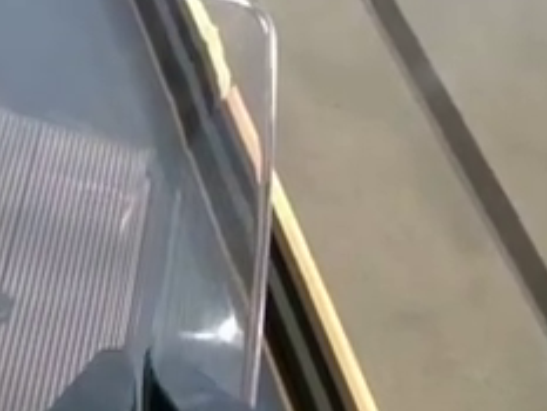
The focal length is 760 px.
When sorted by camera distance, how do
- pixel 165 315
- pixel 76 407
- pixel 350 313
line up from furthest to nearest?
pixel 350 313 → pixel 165 315 → pixel 76 407

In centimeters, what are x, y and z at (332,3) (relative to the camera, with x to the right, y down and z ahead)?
(11.0, -42.0, 170.0)

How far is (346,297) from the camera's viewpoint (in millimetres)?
1344

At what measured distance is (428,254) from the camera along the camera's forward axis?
57.66 inches

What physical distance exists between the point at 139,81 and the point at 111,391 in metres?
0.31

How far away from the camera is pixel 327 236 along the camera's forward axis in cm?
139.2

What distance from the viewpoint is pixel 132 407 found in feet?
0.27

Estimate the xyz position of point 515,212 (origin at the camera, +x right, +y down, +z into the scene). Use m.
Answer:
(0.444, 0.018, 1.605)

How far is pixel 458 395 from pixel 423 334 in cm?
11.2

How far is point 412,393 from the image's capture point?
130.4 cm

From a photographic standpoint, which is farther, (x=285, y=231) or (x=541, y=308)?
(x=541, y=308)

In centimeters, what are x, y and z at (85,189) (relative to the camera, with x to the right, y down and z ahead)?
(-8.4, -0.8, 33.6)

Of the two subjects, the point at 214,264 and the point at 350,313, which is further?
the point at 350,313

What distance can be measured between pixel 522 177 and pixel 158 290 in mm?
1437

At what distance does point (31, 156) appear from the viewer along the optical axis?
334mm

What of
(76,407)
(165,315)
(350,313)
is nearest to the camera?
(76,407)

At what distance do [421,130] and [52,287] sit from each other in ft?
4.50

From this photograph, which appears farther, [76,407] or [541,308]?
[541,308]

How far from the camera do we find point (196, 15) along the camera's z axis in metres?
0.41

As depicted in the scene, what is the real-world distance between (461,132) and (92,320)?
56.27 inches

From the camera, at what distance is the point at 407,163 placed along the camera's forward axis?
5.107 ft

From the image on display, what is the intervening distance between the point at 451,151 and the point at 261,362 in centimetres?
134.2

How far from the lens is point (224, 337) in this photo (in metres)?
0.33
